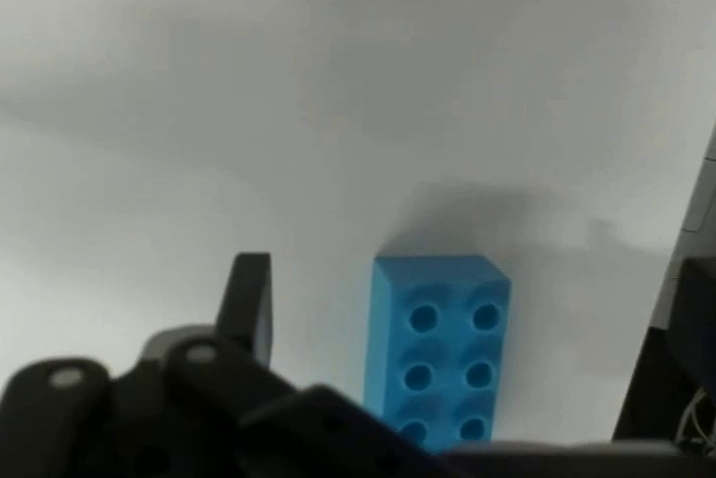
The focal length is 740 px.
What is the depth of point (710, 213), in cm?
90.1
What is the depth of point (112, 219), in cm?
18.0
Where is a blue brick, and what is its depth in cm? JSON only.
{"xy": [442, 350], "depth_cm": 18.2}
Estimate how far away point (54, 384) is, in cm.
10.4
